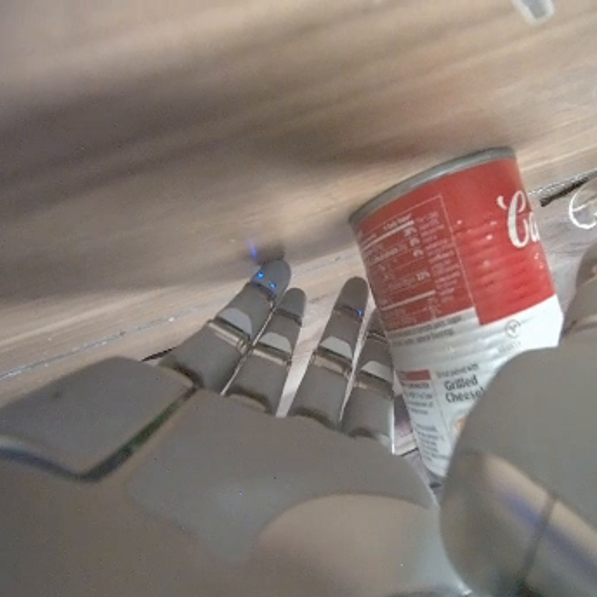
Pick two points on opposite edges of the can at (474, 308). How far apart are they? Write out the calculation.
True span ~ 5.7 cm
Opposite edges: (388, 335), (552, 285)
Span in the image = sqrt((552 - 388)**2 + (335 - 285)**2) = 171 px
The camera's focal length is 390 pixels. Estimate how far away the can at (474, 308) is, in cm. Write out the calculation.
Depth = focal length * true span / span in the image = 390 * 5.7 / 171 = 13.0 cm
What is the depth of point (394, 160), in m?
0.105
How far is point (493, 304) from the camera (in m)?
0.124
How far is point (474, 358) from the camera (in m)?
0.126
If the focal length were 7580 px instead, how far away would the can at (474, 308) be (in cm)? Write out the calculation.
Depth = focal length * true span / span in the image = 7580 * 5.7 / 171 = 252.7 cm
